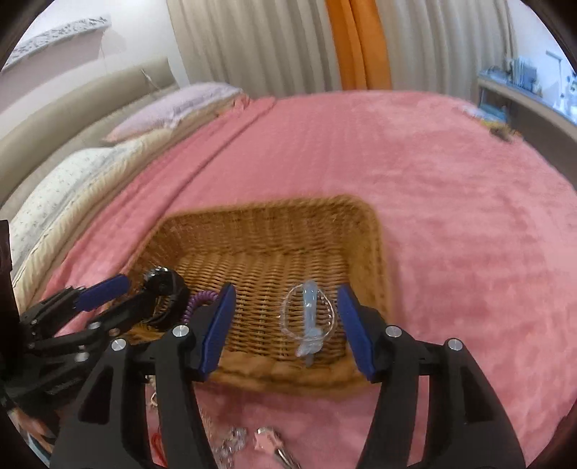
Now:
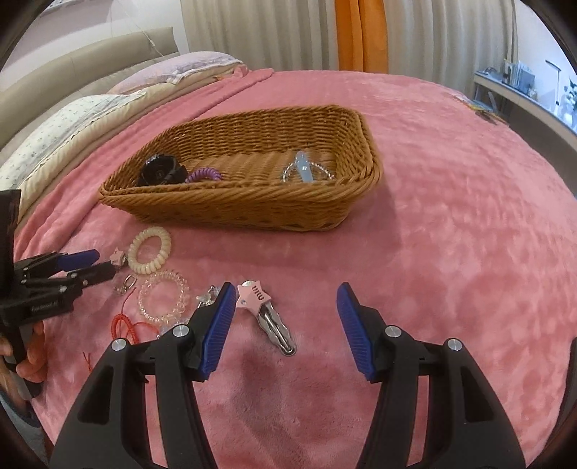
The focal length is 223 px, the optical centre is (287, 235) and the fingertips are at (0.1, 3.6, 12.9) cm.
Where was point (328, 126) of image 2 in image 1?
[337, 225]
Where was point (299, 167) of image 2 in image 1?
[308, 301]
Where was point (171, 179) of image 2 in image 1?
[173, 307]
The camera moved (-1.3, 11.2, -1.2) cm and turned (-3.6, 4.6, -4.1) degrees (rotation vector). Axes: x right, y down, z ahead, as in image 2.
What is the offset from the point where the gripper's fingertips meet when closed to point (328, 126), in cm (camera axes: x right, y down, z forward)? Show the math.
Same point in image 1: (337, 225)
Lens distortion: too large to triangulate
Depth by eye ≈ 25.1 cm
Right of the camera ≈ 5.0 cm
Down from the camera ≈ -13.5 cm
From the fingertips = (right, down, depth) - fingertips = (5.0, -13.5, 25.1) - (0.1, 3.6, 12.9) = (4.9, -17.1, 12.2) cm
Is that point where the fingertips would close? no
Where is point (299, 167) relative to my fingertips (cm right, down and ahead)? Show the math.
Same point in image 1: (308, 301)
Lens distortion: small
With the camera's turn undone = (308, 301) rotated by (3.6, -4.6, 4.1) degrees = (286, 286)
Shift in y = 286 - 167 = 119 px
Pixels from centre = 286 - 235 = 51 px
Depth = (focal length * move down - pixels from centre * move ahead) / shift = (223 * 11.2 - 51 * (-1.2)) / 119 = (2497.6 - (-61.2)) / 119 = 2558.8 / 119 = 21.5 cm
Right of the camera ≈ 1.2 cm
Down from the camera ≈ -6.7 cm
From the fingertips = (right, down, depth) - fingertips = (1.2, -6.7, 21.5) - (0.1, 3.6, 12.9) = (1.1, -10.3, 8.6) cm
Is that point where the fingertips would close? no
